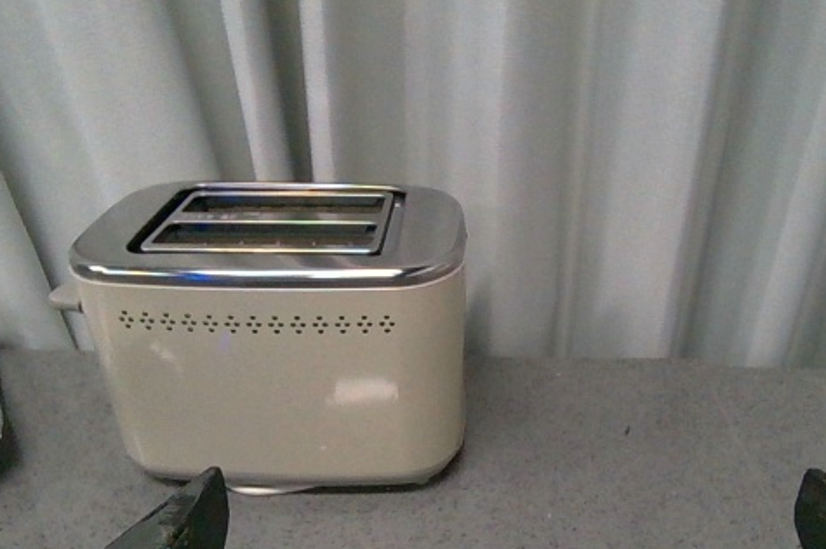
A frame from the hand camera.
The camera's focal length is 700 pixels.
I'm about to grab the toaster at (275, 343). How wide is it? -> ~23.5 centimeters
